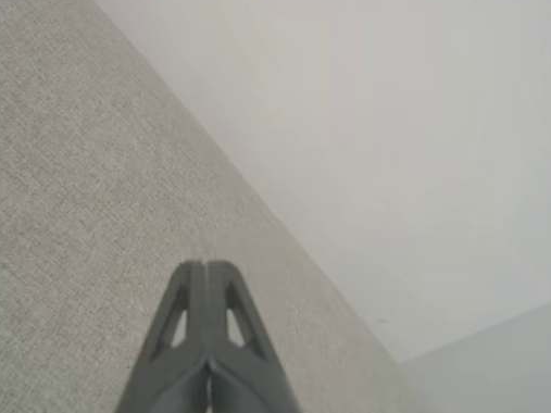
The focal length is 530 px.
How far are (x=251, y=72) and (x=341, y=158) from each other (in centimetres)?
16.2

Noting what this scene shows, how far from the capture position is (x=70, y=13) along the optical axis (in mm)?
370

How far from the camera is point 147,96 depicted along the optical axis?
406 millimetres

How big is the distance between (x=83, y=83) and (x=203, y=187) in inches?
4.52

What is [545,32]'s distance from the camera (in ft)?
2.062

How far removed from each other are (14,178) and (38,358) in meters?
0.085

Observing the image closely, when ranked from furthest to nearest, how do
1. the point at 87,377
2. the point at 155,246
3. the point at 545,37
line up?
the point at 545,37, the point at 155,246, the point at 87,377

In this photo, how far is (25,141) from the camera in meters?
0.251

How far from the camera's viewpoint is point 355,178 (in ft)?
2.377

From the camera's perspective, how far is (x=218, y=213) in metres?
0.389

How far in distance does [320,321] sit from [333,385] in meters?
0.062

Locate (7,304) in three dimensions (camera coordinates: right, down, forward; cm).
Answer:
(-10.5, 3.8, 19.6)

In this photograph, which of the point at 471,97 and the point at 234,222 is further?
the point at 471,97

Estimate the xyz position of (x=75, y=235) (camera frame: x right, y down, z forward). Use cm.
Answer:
(-9.5, 1.4, 24.5)

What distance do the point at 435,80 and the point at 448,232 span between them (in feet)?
0.699

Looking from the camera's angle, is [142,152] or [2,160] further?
[142,152]

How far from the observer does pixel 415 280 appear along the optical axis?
0.798 m

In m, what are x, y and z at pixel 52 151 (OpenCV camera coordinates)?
(-0.114, -0.028, 0.264)

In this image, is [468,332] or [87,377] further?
[468,332]

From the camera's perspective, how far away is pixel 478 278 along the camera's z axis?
0.791m

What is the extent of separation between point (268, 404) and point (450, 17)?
0.635 meters

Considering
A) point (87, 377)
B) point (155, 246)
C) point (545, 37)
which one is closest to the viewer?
point (87, 377)

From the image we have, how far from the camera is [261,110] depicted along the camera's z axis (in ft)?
2.243
